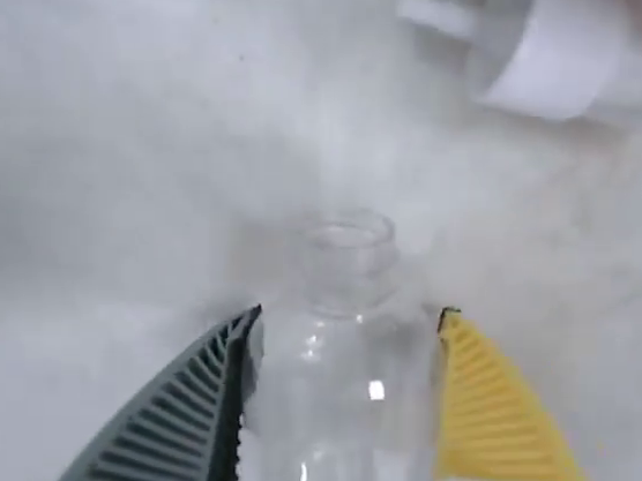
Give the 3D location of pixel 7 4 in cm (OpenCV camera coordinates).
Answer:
(-6.1, -4.6, 10.2)

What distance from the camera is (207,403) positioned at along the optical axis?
0.097 meters

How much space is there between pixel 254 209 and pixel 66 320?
2.19 inches

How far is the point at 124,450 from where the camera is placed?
84 millimetres

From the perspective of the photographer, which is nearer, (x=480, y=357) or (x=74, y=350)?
(x=480, y=357)

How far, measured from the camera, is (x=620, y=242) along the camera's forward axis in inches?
4.78

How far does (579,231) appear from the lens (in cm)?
12.0

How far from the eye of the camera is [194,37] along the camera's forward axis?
0.343ft

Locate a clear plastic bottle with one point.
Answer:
(348, 250)

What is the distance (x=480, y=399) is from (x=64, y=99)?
103mm

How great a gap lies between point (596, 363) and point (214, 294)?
0.099 meters

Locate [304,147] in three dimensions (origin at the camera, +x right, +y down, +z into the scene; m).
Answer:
(-0.004, -0.020, 0.113)

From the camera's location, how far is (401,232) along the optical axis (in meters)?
0.120

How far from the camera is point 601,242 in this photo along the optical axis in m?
0.121

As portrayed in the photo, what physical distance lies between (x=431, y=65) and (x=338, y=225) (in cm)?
3.9

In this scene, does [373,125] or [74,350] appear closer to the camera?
[373,125]

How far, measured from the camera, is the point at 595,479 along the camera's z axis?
0.149 metres
